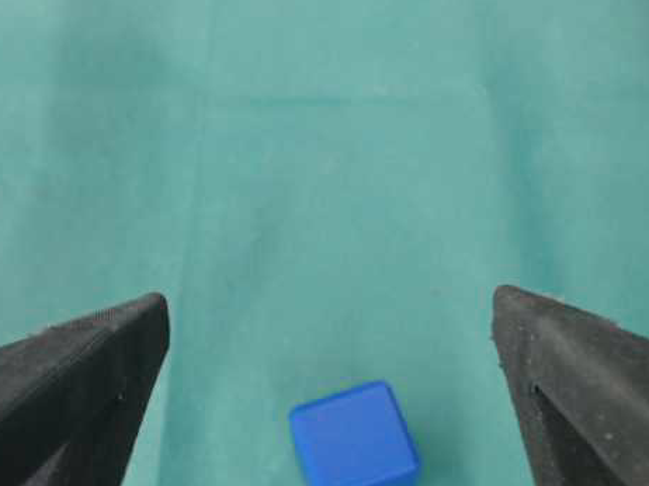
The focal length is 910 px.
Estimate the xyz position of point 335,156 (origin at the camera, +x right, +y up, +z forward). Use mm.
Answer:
(5, 43, 459)

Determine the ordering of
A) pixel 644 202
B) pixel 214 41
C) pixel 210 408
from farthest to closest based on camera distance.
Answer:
1. pixel 214 41
2. pixel 644 202
3. pixel 210 408

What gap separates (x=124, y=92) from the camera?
479mm

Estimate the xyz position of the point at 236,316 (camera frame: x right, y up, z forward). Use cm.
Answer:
(-4.0, -3.4, 41.6)

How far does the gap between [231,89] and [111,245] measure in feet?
0.350

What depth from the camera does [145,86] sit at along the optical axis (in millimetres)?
480

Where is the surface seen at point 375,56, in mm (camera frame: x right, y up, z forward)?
(27, 98, 486)

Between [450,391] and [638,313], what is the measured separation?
0.095 m

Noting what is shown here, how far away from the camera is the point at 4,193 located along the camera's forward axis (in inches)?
17.52

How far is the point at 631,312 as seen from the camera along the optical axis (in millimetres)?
416

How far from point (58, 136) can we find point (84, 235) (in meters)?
0.060

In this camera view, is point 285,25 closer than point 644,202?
No

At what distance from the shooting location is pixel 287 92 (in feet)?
1.566

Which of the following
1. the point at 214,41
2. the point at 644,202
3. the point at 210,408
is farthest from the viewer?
the point at 214,41

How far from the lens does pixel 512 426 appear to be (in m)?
0.394

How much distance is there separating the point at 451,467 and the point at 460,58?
0.711 ft

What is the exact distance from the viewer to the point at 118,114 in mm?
472

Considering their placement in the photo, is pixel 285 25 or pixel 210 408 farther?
pixel 285 25

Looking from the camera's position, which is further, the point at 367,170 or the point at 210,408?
the point at 367,170

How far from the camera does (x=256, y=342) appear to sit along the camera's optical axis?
0.411 metres

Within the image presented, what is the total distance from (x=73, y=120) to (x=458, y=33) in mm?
206

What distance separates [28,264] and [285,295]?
12.0 centimetres

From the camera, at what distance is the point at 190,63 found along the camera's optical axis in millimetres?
488
